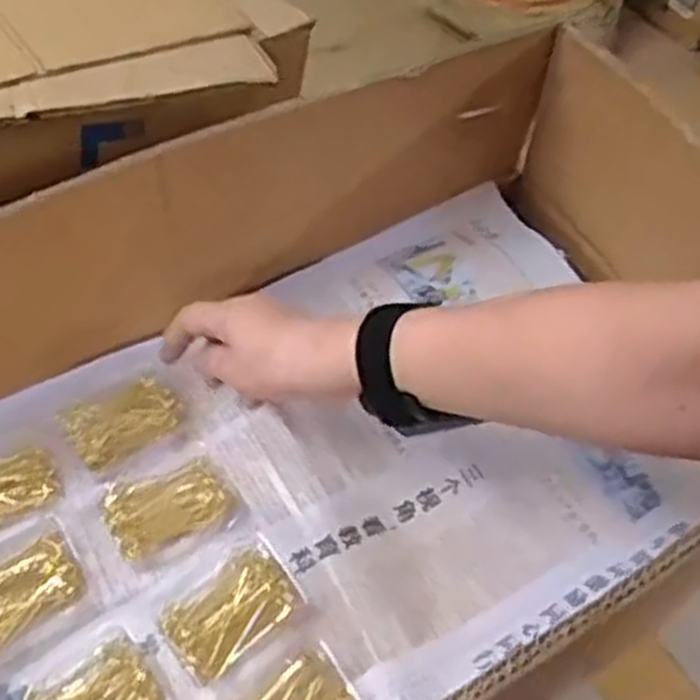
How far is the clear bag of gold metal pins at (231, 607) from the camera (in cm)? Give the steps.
Edges: (177, 657), (283, 568)
Physical size ≈ 7.8 cm
Size in pixels = sqrt((283 - 177)^2 + (657 - 568)^2) = 138 px
Focal length ≈ 920 px
Depth = focal length * physical size / size in pixels = 920 * 7.8 / 138 = 52.0 cm
